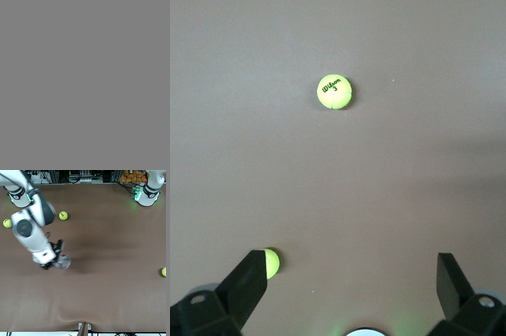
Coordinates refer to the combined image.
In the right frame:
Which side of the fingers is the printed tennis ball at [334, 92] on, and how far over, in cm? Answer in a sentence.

Compared with the fingertips, the printed tennis ball at [334, 92] sits off to the side by 6.0 centimetres to the left.

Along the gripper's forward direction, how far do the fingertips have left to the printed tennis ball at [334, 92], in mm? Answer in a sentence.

Moving straight along its axis, the tool tip reaches the level of the printed tennis ball at [334, 92] after 417 millimetres.

